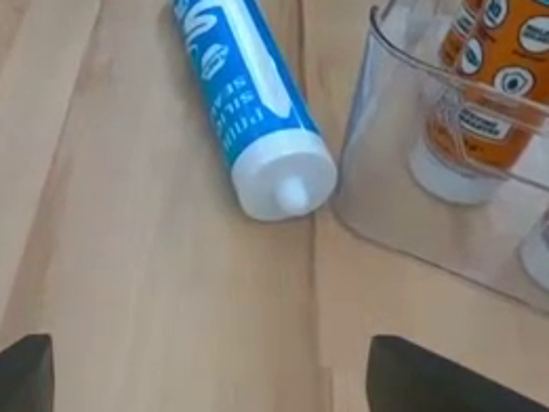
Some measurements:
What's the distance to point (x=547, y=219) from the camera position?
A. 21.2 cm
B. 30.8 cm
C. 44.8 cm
B
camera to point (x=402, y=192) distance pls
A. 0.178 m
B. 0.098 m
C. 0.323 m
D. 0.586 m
C
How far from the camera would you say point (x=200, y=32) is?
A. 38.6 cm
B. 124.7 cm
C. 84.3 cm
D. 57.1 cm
A
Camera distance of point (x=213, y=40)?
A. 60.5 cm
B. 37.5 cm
B
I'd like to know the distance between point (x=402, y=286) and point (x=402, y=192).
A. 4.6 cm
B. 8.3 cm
A
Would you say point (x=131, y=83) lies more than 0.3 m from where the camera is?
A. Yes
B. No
A
